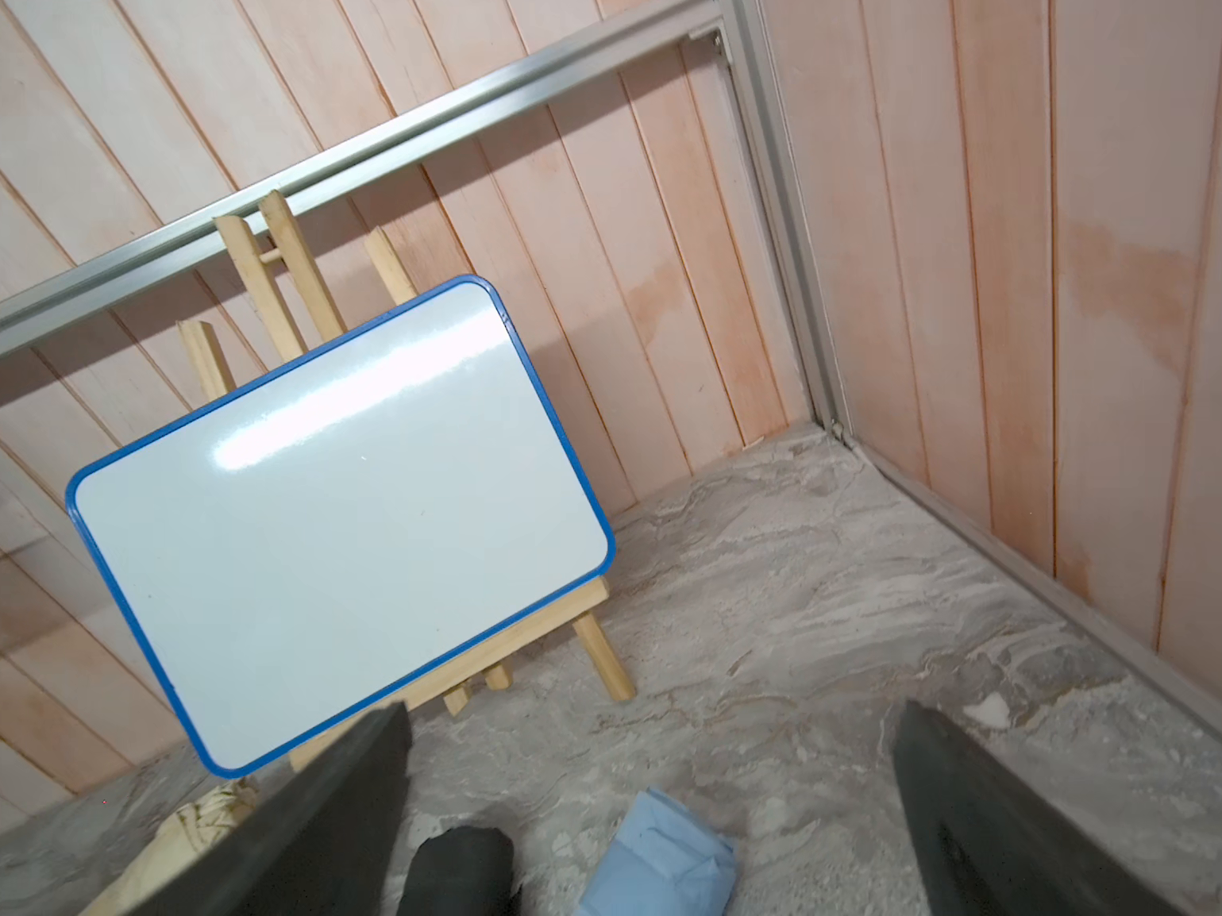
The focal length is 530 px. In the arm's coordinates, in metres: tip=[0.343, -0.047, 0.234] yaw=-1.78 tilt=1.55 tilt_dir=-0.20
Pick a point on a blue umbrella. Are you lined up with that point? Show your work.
Blue umbrella: at (661, 864)
Spot straight below the gripper: below the picture
Gap right in the picture ≈ -0.078 m
Gap up in the picture ≈ 0.072 m
Picture right, in the arm's axes = (cos(yaw), sin(yaw)) = (cos(-1.78), sin(-1.78)) = (-0.208, -0.978)
Picture up, in the arm's axes = (-sin(yaw), cos(yaw)) = (0.978, -0.208)
Move = gap right · picture right + gap up · picture up = -0.078 · (-0.208, -0.978) + 0.072 · (0.978, -0.208) = (0.087, 0.061) m
Target = tip + move = (0.343, -0.047) + (0.087, 0.061) = (0.430, 0.014) m
Distance to move = √(0.087² + 0.061²) = 0.106 m
Lined up (within 0.02 m)? 0.106 ≥ 0.02, so no
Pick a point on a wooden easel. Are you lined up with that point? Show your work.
Wooden easel: at (304, 271)
Spot straight below the gripper: below the picture
Gap right in the picture ≈ -0.211 m
Gap up in the picture ≈ 0.295 m
Picture right, in the arm's axes = (cos(yaw), sin(yaw)) = (cos(-1.78), sin(-1.78)) = (-0.208, -0.978)
Picture up, in the arm's axes = (-sin(yaw), cos(yaw)) = (0.978, -0.208)
Move = gap right · picture right + gap up · picture up = -0.211 · (-0.208, -0.978) + 0.295 · (0.978, -0.208) = (0.332, 0.145) m
Target = tip + move = (0.343, -0.047) + (0.332, 0.145) = (0.675, 0.098) m
Distance to move = √(0.332² + 0.145²) = 0.362 m
Lined up (within 0.02 m)? 0.362 ≥ 0.02, so no
